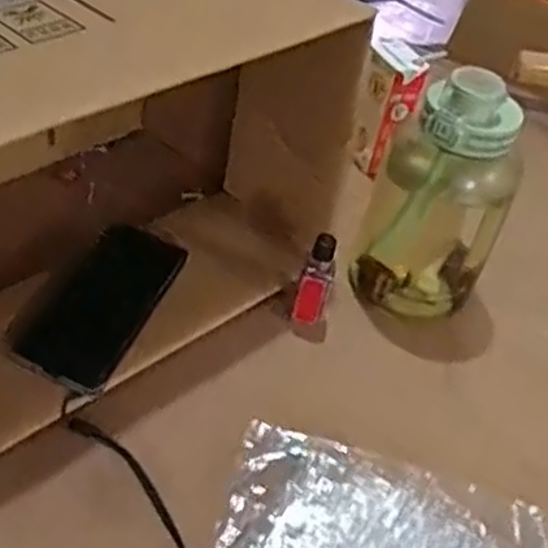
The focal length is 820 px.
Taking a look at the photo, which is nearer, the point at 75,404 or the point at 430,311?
the point at 75,404

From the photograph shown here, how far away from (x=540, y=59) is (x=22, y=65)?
31.47 inches

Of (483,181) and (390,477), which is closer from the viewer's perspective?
(390,477)

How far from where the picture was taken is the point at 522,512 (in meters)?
0.60

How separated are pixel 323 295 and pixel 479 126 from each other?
7.28 inches

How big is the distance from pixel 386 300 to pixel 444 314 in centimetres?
5.4

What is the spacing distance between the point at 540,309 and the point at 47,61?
495 millimetres

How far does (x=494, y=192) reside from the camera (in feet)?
2.24

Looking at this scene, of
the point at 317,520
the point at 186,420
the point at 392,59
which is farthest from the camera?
the point at 392,59

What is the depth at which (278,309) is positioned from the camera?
0.72 meters

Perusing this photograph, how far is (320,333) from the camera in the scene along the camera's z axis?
711mm

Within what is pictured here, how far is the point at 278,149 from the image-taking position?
2.455ft

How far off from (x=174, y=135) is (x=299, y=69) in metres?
0.14

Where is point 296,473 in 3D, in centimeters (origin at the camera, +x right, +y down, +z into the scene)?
(1.4, 13.5, 58.9)

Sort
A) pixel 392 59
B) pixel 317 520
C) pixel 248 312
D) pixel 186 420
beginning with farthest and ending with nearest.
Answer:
pixel 392 59, pixel 248 312, pixel 186 420, pixel 317 520

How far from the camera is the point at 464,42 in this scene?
2.37 m

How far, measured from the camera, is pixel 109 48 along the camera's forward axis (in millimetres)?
546

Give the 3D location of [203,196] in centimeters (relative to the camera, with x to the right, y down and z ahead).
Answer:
(-6.9, -7.6, 79.9)

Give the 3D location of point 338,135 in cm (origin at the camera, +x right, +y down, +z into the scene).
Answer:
(5.5, -12.1, 71.5)

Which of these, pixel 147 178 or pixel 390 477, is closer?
pixel 390 477

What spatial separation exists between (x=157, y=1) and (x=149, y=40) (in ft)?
0.18

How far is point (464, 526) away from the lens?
59.2 centimetres

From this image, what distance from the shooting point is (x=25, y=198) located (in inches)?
29.99
